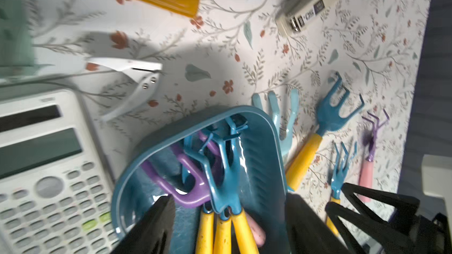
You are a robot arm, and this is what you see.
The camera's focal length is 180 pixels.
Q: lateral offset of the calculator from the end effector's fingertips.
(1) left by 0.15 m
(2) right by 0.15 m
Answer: (1) left by 0.15 m
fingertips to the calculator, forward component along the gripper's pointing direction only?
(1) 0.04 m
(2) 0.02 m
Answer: (1) 0.04 m
